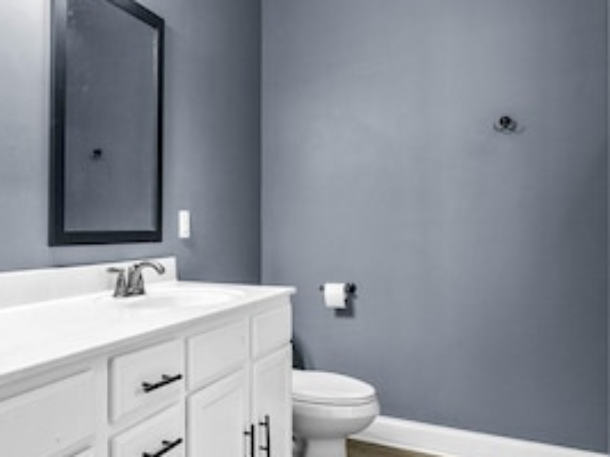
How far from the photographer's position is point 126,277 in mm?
1691

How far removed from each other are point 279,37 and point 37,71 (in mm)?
1737

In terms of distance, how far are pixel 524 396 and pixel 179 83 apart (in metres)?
2.02

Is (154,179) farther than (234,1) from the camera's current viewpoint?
No

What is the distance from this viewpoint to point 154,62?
6.73 feet

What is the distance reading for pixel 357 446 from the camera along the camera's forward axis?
2807 millimetres

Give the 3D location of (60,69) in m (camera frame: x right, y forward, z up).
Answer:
(-0.74, 1.55, 0.48)

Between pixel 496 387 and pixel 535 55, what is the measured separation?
57.6 inches

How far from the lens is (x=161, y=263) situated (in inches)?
79.9

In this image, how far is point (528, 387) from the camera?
105 inches

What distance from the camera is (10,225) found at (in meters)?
1.39

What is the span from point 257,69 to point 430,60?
0.87 metres

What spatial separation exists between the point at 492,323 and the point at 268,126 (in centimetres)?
145

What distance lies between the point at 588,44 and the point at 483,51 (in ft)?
1.28

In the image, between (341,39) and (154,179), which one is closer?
(154,179)

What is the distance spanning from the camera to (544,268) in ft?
8.58

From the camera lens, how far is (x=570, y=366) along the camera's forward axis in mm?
2603

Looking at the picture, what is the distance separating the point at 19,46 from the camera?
142 centimetres

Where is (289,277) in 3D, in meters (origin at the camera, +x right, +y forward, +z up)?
(-0.12, 2.99, -0.26)

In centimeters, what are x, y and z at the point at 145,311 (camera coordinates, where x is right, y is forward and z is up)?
(-42, 139, -22)

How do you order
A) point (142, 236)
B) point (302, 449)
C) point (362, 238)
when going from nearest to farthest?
point (142, 236) → point (302, 449) → point (362, 238)

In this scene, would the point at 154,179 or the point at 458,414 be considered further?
the point at 458,414

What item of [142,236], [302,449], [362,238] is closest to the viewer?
[142,236]
